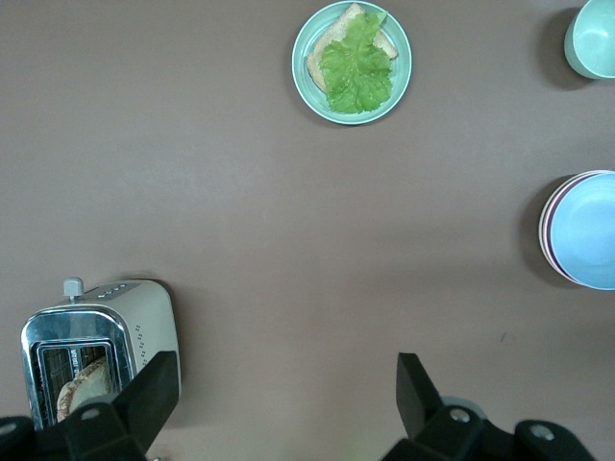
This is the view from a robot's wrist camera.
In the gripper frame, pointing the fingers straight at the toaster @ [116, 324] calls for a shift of 26.3 centimetres left and 9.5 centimetres down.
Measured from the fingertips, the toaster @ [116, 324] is 44.8 centimetres away.
